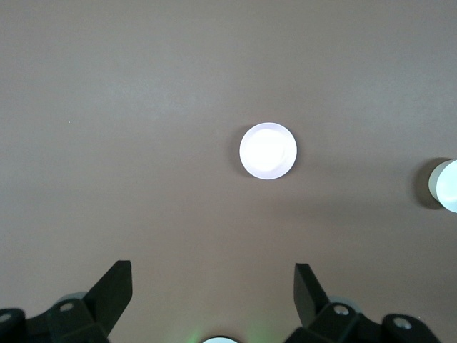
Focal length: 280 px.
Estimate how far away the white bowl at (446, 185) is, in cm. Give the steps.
Physical size ≈ 9.2 cm
Edges: (442, 163), (442, 206)
Size in the image = 206 - 163 = 43 px
Depth = focal length × physical size / size in the image = 280 × 9.2 / 43 = 59.9 cm
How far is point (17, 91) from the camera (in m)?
0.638
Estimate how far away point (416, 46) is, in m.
0.570
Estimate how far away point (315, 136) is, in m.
0.615
